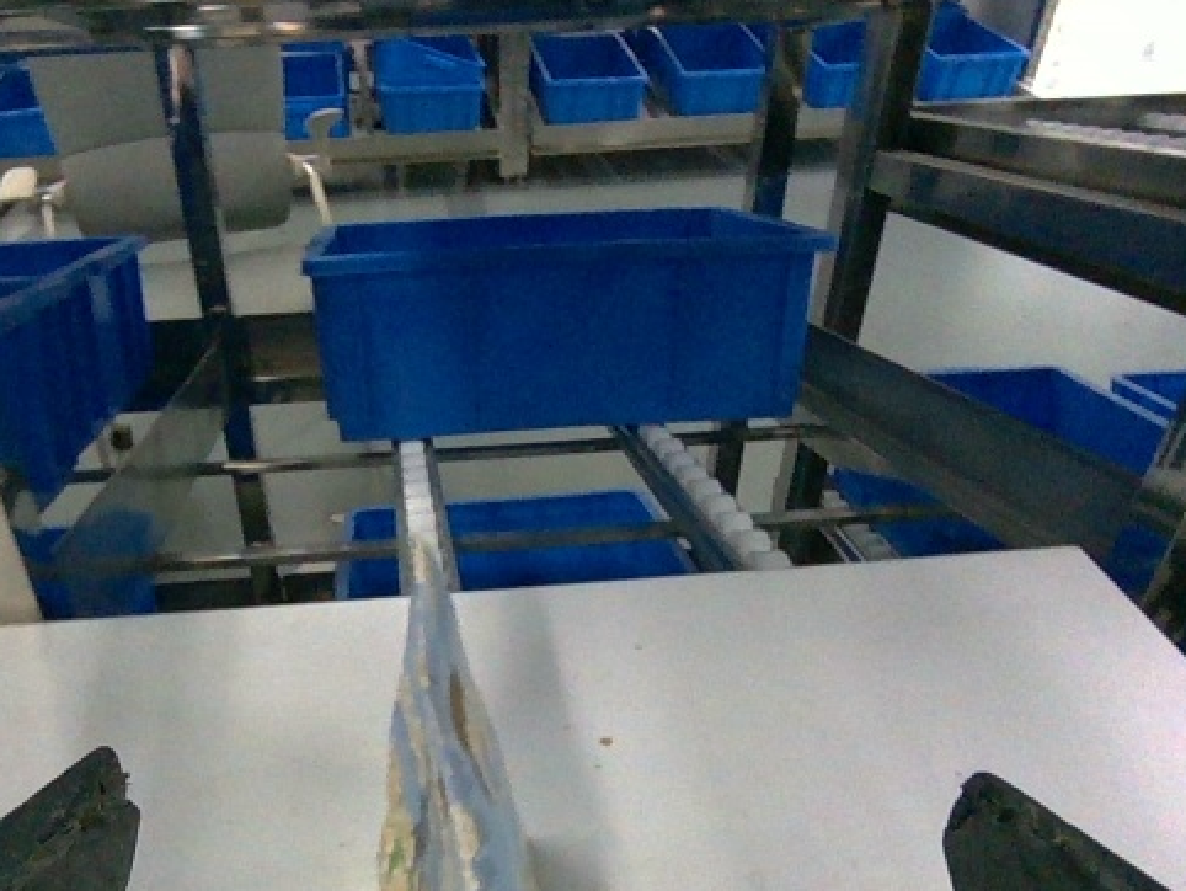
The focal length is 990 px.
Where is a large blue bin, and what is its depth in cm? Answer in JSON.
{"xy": [412, 343], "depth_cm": 89.6}
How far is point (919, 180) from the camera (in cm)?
100.7
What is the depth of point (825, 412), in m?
1.00
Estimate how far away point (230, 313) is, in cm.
116.8
